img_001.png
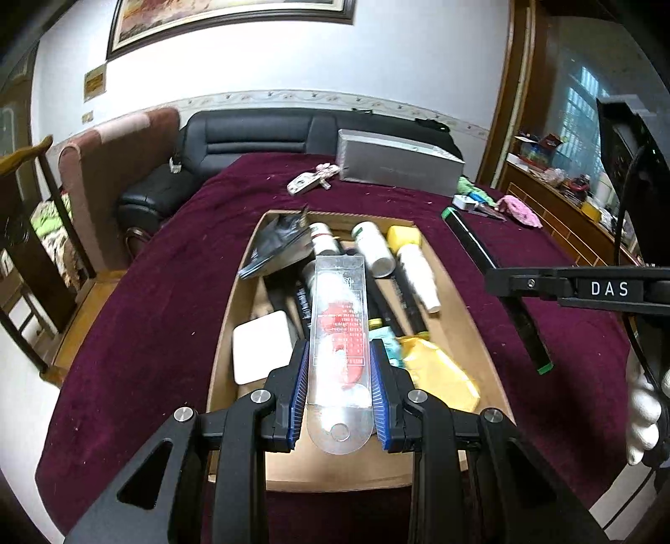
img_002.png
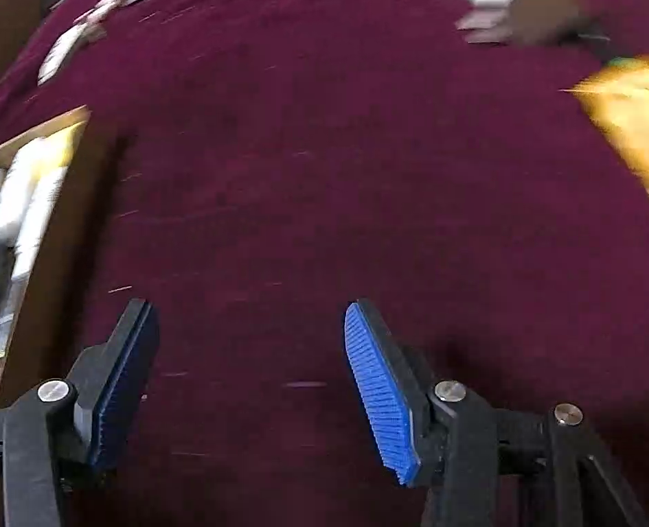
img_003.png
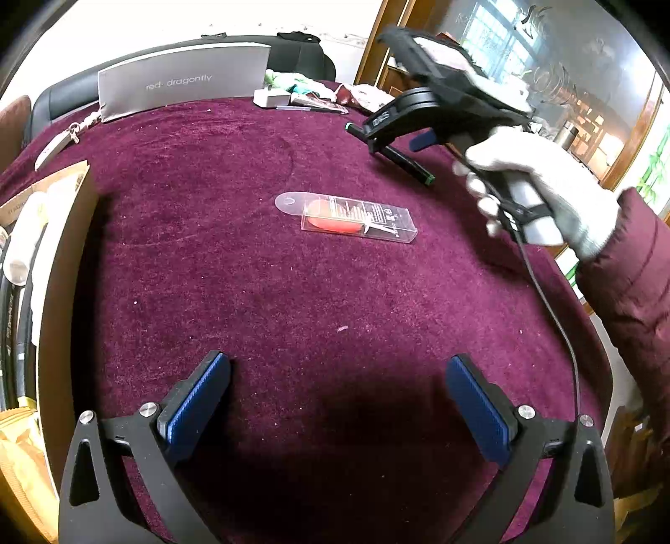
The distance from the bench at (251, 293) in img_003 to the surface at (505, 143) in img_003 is 18.6 cm.
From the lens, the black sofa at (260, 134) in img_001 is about 125.5 cm away.
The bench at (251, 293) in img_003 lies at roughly 13.6 cm from the camera.
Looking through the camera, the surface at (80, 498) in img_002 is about 16.3 cm away.
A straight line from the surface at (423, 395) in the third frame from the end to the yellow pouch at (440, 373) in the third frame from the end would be 9.5 cm long.
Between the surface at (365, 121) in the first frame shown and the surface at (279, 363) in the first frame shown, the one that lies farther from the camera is the surface at (365, 121) in the first frame shown.
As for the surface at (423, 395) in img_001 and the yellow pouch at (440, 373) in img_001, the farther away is the yellow pouch at (440, 373) in img_001.
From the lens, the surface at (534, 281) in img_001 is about 11.9 cm away.
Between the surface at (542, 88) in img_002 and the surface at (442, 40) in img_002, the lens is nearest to the surface at (542, 88) in img_002.
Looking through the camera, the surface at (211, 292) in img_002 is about 19.2 cm away.
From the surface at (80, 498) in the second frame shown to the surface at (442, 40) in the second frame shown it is 31.3 cm.
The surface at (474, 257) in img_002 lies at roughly 16.1 cm from the camera.
